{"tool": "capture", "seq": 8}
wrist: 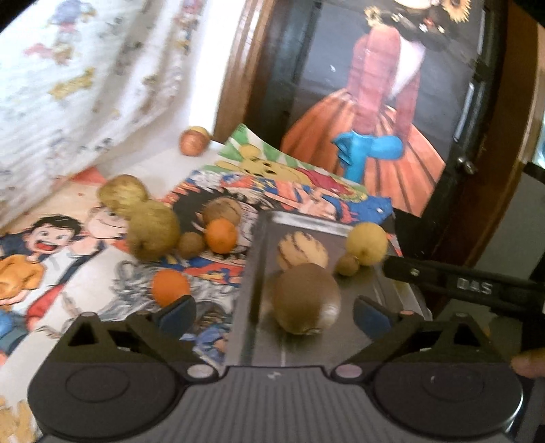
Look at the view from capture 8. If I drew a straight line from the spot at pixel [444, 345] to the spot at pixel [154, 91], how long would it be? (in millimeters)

493 mm.

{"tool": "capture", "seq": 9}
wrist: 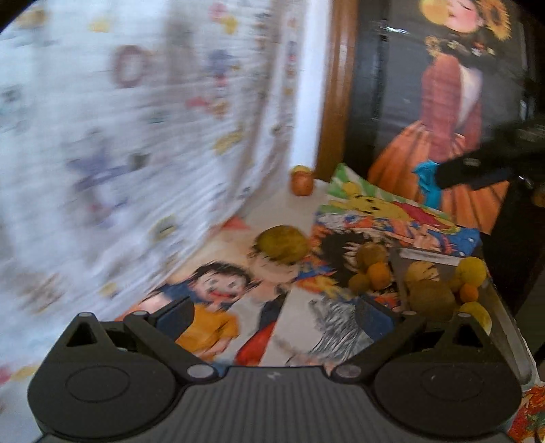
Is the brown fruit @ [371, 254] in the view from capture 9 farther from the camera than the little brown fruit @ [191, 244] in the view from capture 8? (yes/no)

Yes.

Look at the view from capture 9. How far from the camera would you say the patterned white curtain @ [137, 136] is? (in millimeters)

162 mm.

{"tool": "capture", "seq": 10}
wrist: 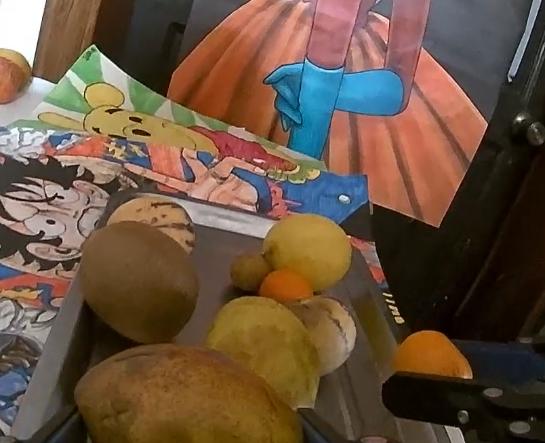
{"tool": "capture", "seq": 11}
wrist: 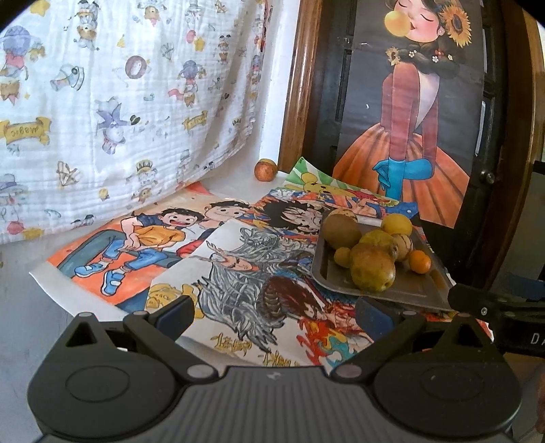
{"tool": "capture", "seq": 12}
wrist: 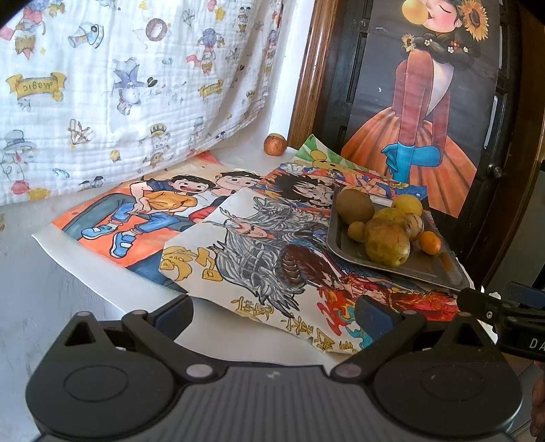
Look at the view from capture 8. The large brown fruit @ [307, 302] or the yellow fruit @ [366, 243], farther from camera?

The yellow fruit.

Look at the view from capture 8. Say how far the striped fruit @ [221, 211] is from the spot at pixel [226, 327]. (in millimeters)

136 mm.

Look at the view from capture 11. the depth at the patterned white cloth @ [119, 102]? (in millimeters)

246 mm.

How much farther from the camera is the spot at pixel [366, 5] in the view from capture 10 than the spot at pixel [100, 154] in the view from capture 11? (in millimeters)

581 mm.

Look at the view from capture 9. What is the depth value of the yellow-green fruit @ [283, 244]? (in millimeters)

336 mm.

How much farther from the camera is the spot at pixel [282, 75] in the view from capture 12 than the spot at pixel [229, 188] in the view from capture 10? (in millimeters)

287 mm.

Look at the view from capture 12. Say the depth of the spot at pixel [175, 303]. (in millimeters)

109 mm.

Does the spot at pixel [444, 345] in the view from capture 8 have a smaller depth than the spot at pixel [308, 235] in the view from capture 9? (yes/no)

Yes.

